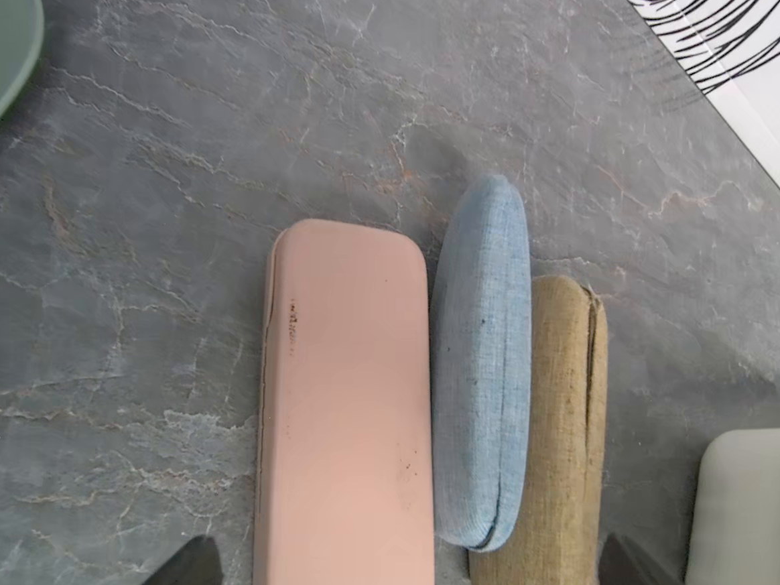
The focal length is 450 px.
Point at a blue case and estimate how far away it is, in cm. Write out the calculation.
Pixel: (481, 299)
Edge pixels: (431, 363), (531, 363)
Apparent span = 531 - 431 = 100 px
Physical span ~ 4.3 cm
Distance = focal length * physical span / apparent span = 450 * 4.3 / 100 = 19.4 cm
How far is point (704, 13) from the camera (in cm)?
43.5
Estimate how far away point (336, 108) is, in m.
0.238
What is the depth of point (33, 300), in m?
0.163
